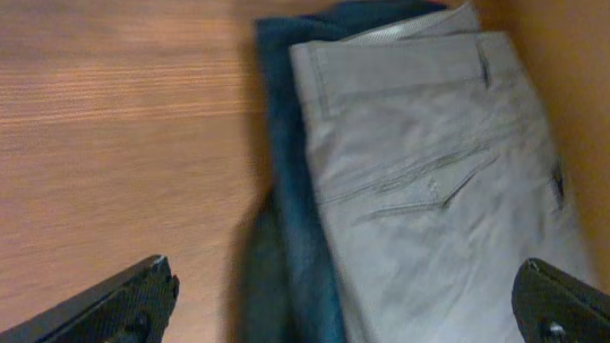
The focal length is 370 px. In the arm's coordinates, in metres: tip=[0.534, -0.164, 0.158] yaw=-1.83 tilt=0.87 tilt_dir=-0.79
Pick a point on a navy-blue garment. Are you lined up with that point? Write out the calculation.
Navy-blue garment: pixel (354, 17)
Spot straight below the gripper: (207, 259)
Gap right in the image ≈ 0.086 m
Gap up in the image ≈ 0.185 m
Image right, in the arm's axes = (cos(yaw), sin(yaw)) = (cos(-1.83), sin(-1.83)) = (-0.256, -0.967)
Image up, in the arm's axes = (-sin(yaw), cos(yaw)) = (0.967, -0.256)
Move = gap right × image right + gap up × image up = 0.086 × (-0.256, -0.967) + 0.185 × (0.967, -0.256) = (0.157, -0.131) m
Goal = tip + move = (0.534, -0.164) + (0.157, -0.131) = (0.691, -0.295) m
Length of the move = √(0.157² + (-0.131)²) = 0.204 m
Lined up (within 0.02 m)? 0.204 ≥ 0.02, so no
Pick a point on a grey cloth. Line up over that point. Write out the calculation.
Grey cloth: pixel (445, 206)
Spot straight below the gripper: (207, 259)
Gap right in the image ≈ 0.160 m
Gap up in the image ≈ 0.038 m
Image right, in the arm's axes = (cos(yaw), sin(yaw)) = (cos(-1.83), sin(-1.83)) = (-0.256, -0.967)
Image up, in the arm's axes = (-sin(yaw), cos(yaw)) = (0.967, -0.256)
Move = gap right × image right + gap up × image up = 0.160 × (-0.256, -0.967) + 0.038 × (0.967, -0.256) = (-0.004, -0.164) m
Goal = tip + move = (0.534, -0.164) + (-0.004, -0.164) = (0.530, -0.328) m
Length of the move = √((-0.004)² + (-0.164)²) = 0.164 m
Lined up before the move (within 0.02 m)? 0.164 ≥ 0.02, so no
